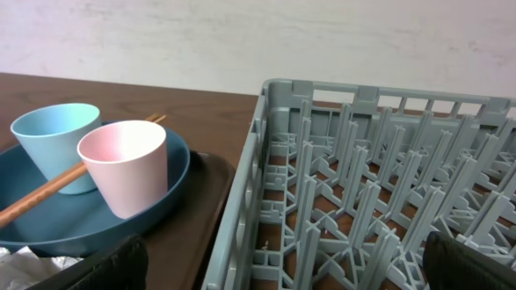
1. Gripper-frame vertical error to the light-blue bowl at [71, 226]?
11.3 centimetres down.
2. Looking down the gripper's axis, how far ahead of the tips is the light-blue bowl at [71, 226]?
About 15.4 centimetres.
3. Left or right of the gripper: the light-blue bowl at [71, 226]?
Left.
